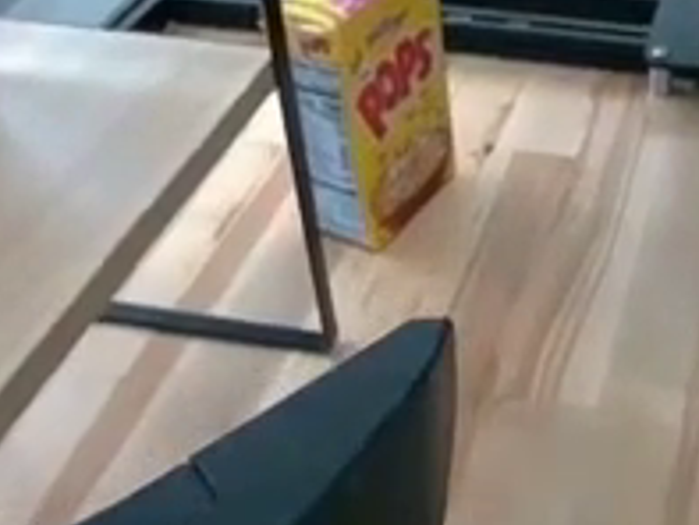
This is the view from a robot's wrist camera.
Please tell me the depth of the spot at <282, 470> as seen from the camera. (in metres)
0.078 metres
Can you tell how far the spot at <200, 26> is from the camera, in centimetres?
74.4 centimetres
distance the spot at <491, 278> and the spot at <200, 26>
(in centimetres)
30.4 centimetres
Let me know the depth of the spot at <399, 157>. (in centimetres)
54.9 centimetres
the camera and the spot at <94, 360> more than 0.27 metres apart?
Yes
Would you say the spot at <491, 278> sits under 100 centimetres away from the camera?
Yes
